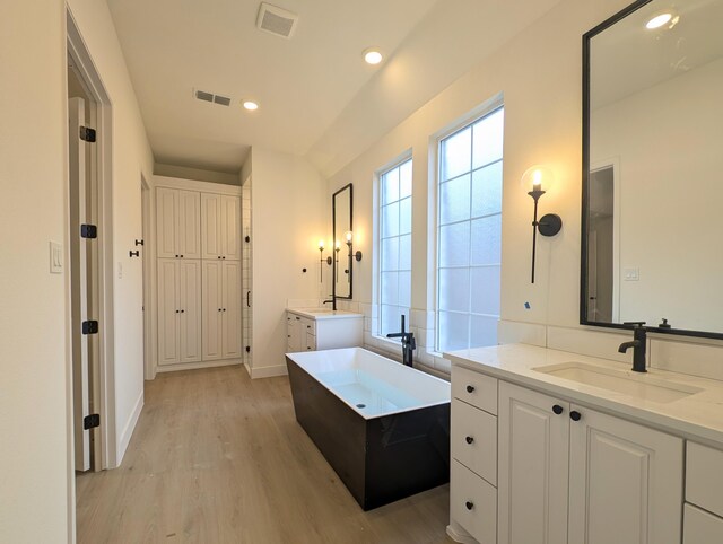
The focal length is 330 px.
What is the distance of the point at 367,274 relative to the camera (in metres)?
3.79

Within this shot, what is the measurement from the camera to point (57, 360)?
4.37ft

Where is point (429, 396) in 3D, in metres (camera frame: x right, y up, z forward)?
(0.51, -0.94, 2.52)

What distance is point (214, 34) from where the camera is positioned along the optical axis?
2.37m

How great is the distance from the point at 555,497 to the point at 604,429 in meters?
0.35

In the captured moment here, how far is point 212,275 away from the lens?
493 cm

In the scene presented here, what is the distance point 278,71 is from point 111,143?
140cm

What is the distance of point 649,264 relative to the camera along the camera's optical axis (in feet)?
4.66

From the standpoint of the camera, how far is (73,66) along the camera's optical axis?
6.13 feet

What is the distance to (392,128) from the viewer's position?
3287 millimetres

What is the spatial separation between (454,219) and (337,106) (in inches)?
68.6

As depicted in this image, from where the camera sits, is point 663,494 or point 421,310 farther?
point 421,310

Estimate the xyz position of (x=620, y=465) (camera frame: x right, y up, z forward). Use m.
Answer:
(0.80, -0.59, 1.03)

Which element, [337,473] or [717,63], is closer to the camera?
[717,63]

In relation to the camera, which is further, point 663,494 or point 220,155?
point 220,155

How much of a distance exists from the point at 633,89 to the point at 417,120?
1.71m

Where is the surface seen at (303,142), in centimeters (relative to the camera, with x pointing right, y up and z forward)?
(-75, 166, 430)

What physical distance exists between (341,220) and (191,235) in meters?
2.20

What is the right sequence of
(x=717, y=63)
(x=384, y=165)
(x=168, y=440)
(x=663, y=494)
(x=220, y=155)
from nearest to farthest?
(x=663, y=494) < (x=717, y=63) < (x=168, y=440) < (x=384, y=165) < (x=220, y=155)

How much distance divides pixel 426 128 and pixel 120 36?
7.74 feet

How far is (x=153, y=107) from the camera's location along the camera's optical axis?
339cm

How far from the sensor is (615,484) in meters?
1.04

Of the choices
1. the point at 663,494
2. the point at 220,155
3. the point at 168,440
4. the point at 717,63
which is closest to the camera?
the point at 663,494
